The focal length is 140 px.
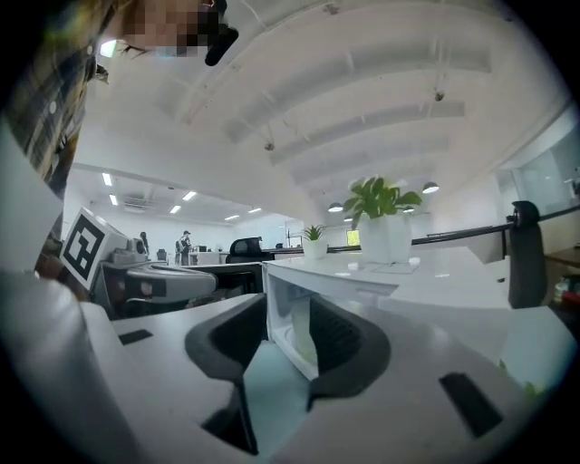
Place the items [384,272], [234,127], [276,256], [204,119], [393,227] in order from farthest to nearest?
[234,127]
[204,119]
[276,256]
[393,227]
[384,272]

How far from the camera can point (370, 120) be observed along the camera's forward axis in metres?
2.36

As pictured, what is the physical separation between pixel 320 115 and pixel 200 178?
2.87 m

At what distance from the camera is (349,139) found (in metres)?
3.02

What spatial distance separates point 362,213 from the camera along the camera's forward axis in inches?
7.44

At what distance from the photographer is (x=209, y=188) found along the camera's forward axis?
2614 mm

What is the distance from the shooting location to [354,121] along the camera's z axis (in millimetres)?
2510

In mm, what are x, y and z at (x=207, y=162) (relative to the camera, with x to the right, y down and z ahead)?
(-1778, -1402, 2490)

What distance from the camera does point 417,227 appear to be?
417.6cm

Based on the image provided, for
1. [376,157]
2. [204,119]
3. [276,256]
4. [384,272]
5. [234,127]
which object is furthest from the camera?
[376,157]

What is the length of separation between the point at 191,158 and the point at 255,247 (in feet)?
8.13

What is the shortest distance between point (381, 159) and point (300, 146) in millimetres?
2489

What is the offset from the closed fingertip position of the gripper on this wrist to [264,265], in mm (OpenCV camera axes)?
(-65, 52, 261)

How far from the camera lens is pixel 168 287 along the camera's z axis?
4.14 inches

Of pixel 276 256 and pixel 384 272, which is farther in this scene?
pixel 276 256

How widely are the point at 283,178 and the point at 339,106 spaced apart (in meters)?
2.88

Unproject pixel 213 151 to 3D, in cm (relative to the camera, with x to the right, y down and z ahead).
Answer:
(-170.3, -169.6, 256.2)

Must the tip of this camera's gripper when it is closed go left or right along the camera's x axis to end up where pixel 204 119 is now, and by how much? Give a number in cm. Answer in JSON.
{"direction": "left", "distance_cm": 176.8}

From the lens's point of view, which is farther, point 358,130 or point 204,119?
point 358,130

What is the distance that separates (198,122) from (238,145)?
1147 millimetres

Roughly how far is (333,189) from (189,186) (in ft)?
15.39

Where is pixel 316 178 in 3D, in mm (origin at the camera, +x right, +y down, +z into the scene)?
(952, -1800, 4680)

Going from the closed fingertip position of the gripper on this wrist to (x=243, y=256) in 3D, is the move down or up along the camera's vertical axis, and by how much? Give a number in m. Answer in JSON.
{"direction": "down", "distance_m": 0.224}

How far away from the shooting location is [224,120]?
89.34 inches

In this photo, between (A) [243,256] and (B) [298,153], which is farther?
(B) [298,153]

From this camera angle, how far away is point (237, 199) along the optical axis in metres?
3.29

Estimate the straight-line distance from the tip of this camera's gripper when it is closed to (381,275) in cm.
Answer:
10.3
